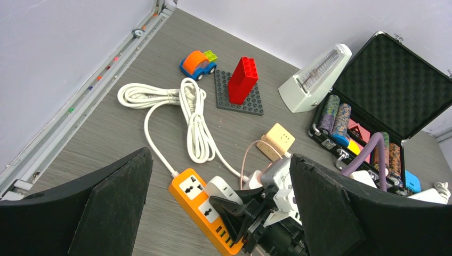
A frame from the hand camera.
Relative to the gripper, is the orange power strip near (185,189) on the left? Yes or no?
Answer: yes
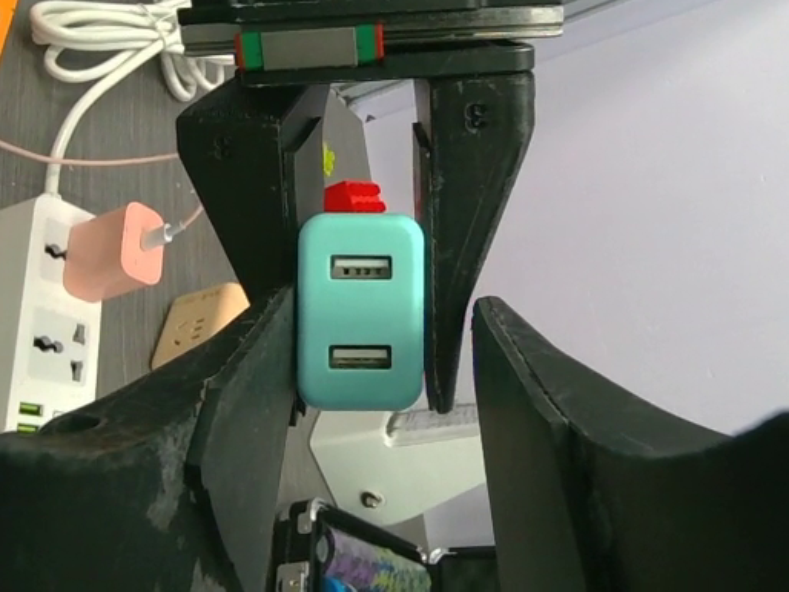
Relative to the gripper, is the pink plug near (114,243) on the left? Yes or no?
Answer: yes
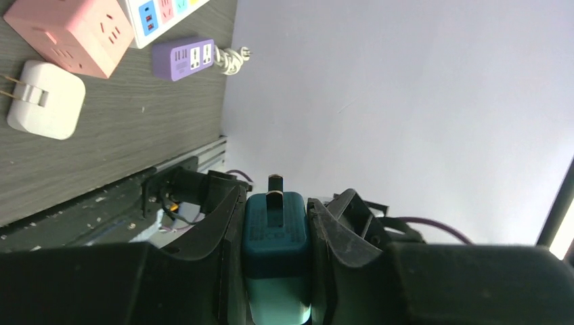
Relative to the gripper, is the white power strip near (154,15) on the left? Yes or no?
Answer: yes
